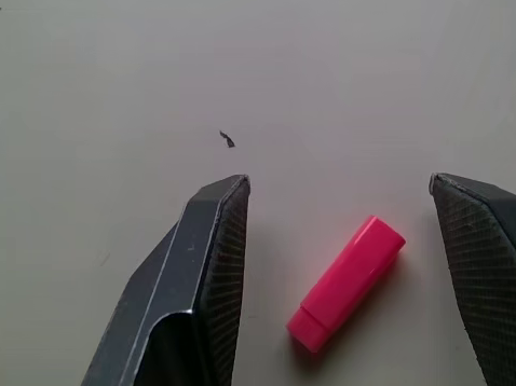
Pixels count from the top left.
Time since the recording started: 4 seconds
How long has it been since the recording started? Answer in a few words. 4 seconds
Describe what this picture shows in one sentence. Two dark gripper fingers with ridged inner faces are above a plain pale surface, with a small pinkish-red cylindrical object lying between them and a tiny dark mark further away.
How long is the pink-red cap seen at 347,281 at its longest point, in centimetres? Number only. 3.5
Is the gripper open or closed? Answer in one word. Open
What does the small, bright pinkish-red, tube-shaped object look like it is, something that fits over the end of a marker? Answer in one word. Cap
